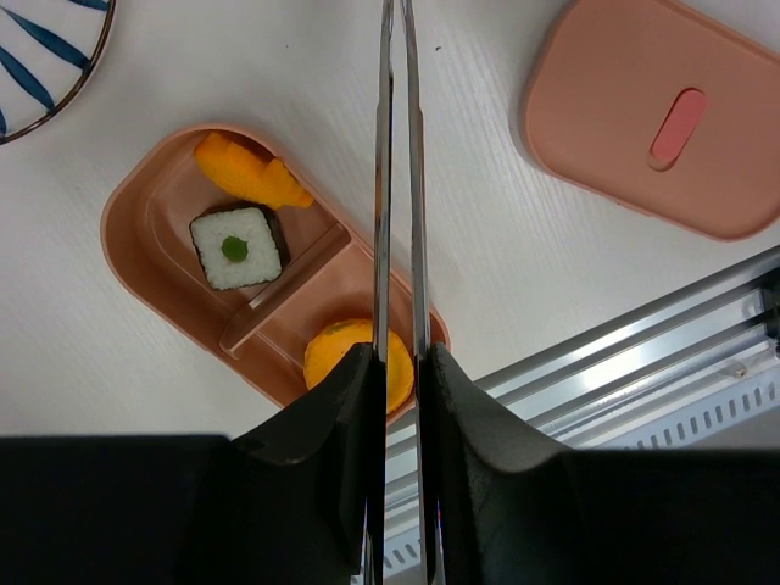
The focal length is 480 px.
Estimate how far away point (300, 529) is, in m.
0.05
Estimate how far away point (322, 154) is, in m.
0.26
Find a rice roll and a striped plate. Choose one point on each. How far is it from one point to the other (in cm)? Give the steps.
Rice roll: pixel (239, 243), depth ≈ 24.7 cm
Striped plate: pixel (53, 39), depth ≈ 21.8 cm
Gap in the image plane ≈ 12.0 cm
Depth gap = 24.7 - 21.8 = 2.9 cm
Total distance = sqrt(gap in the image plane^2 + depth gap^2) = sqrt(12.0^2 + 2.9^2) = 12.3 cm
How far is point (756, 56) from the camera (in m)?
0.26
